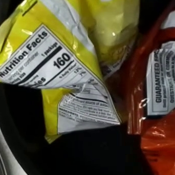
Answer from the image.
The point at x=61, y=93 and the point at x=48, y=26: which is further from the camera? the point at x=61, y=93
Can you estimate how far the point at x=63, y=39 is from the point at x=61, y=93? 6.3 cm
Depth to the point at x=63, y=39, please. 22.0 cm
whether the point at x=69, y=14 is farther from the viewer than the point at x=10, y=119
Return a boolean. false
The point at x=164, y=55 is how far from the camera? 23.8 cm
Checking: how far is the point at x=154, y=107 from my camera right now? 23.5 cm
